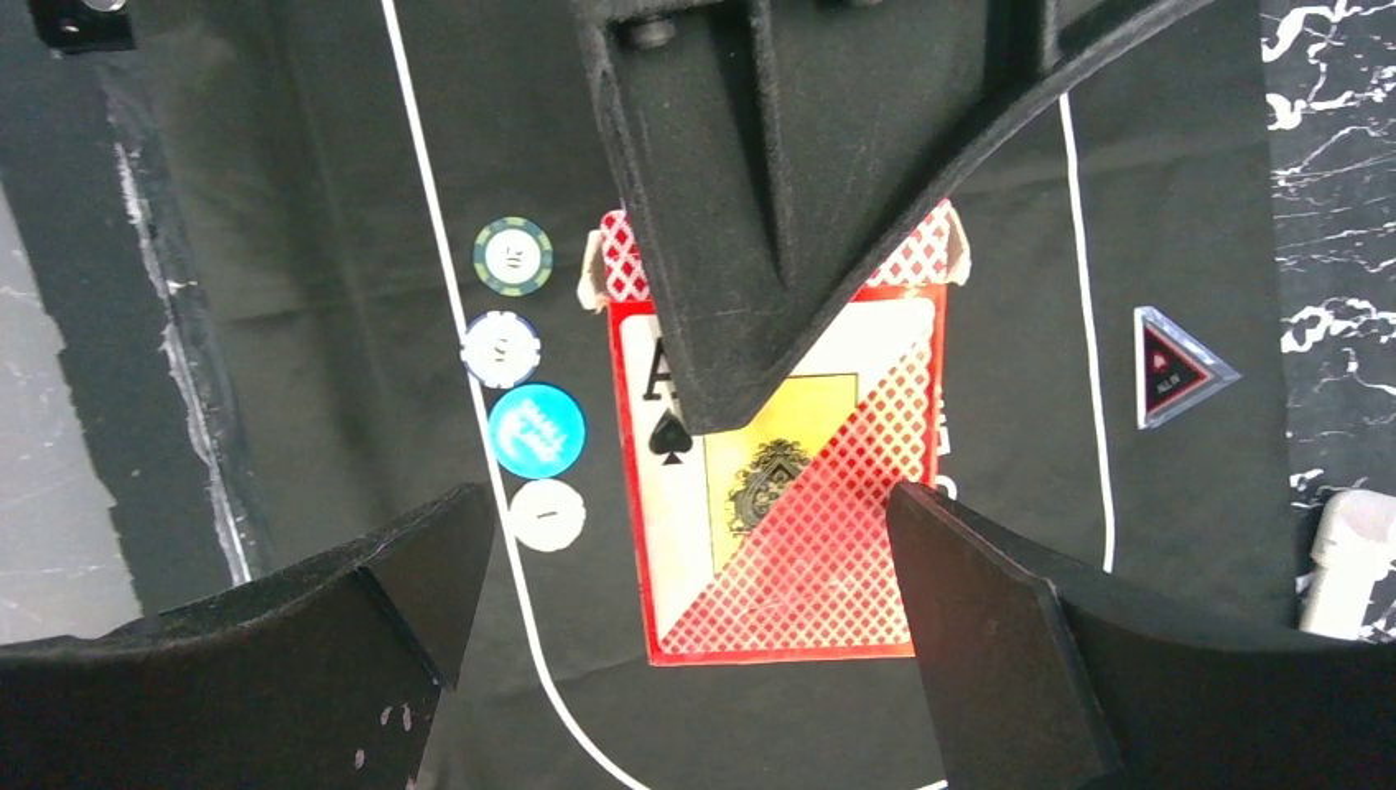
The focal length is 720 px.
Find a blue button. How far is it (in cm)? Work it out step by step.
Pixel: (535, 418)
Endpoints: (489, 431), (585, 431)
Apparent size = 585 - 489 = 96 px
True size: about 4.9 cm
Depth = focal length * true size / apparent size = 720 * 4.9 / 96 = 36.8 cm
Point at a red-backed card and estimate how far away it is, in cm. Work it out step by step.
Pixel: (758, 501)
Endpoints: (622, 438), (933, 430)
Apparent size = sqrt((933 - 622)^2 + (438 - 430)^2) = 311 px
True size: about 6.3 cm
Depth = focal length * true size / apparent size = 720 * 6.3 / 311 = 14.6 cm
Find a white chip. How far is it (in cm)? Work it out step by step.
Pixel: (501, 354)
Endpoints: (474, 322), (528, 376)
Apparent size = sqrt((528 - 474)^2 + (376 - 322)^2) = 76 px
True size: about 3.9 cm
Depth = focal length * true size / apparent size = 720 * 3.9 / 76 = 36.9 cm
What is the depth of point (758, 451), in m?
0.147
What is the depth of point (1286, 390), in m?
0.428
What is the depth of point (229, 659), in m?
0.066
